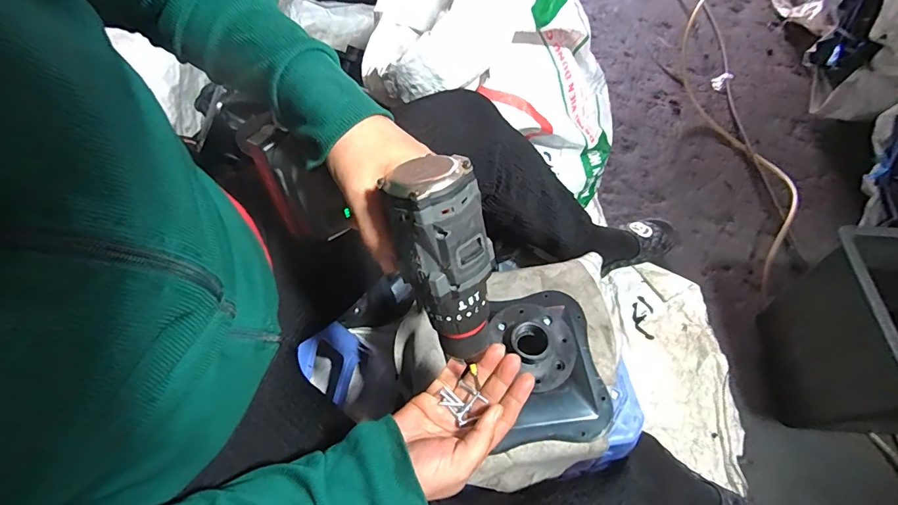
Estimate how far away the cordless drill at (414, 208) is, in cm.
33.4
